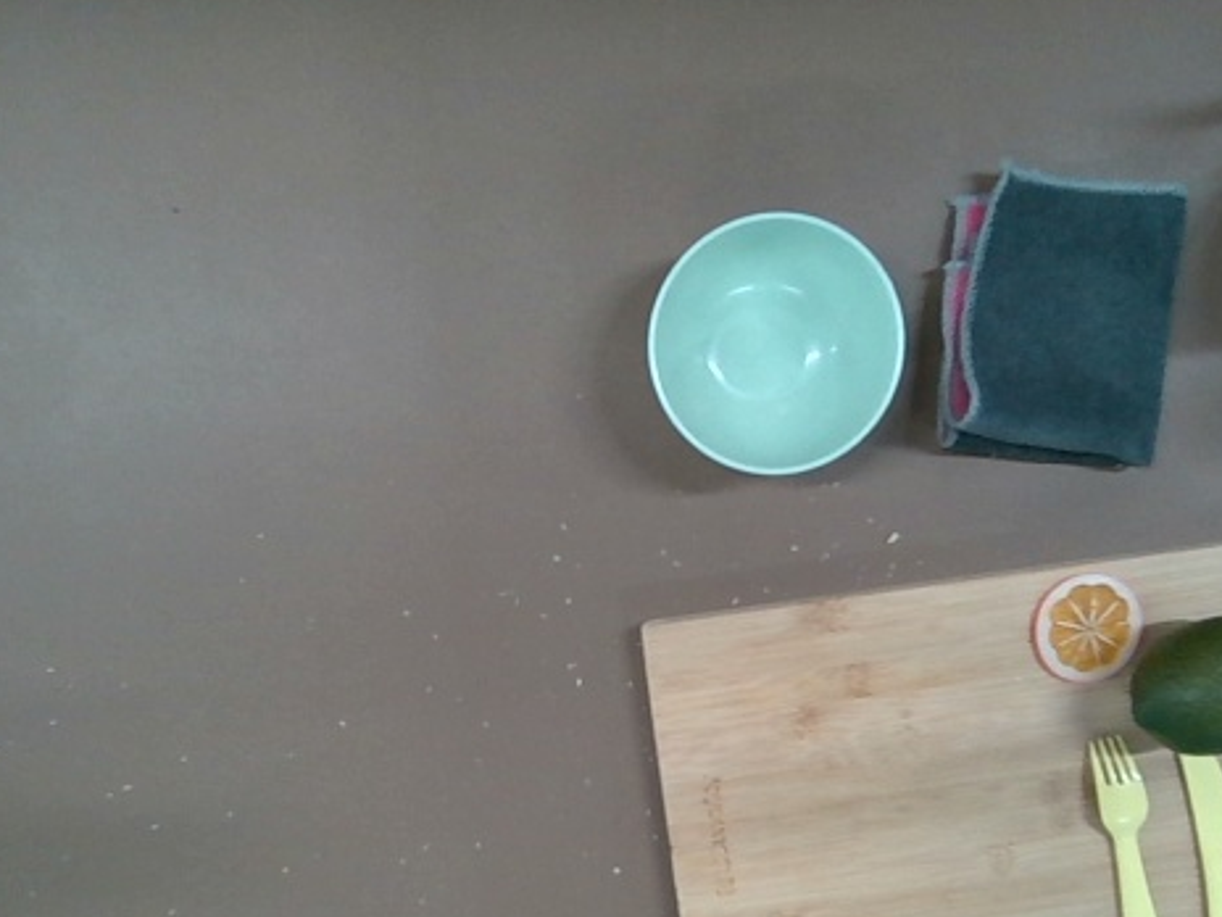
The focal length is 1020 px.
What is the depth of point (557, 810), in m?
0.57
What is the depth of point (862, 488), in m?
0.54
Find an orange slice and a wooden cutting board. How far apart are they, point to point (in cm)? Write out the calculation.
Orange slice: pixel (1086, 625), depth ≈ 53.4 cm
Wooden cutting board: pixel (875, 776), depth ≈ 54.9 cm
Difference in the image plane ≈ 13.5 cm
Depth difference = 54.9 − 53.4 = 1.5 cm
Straight-line distance = √(difference in the image plane² + depth difference²) = √(13.5² + 1.5²) = 13.6 cm
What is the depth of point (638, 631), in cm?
55.1
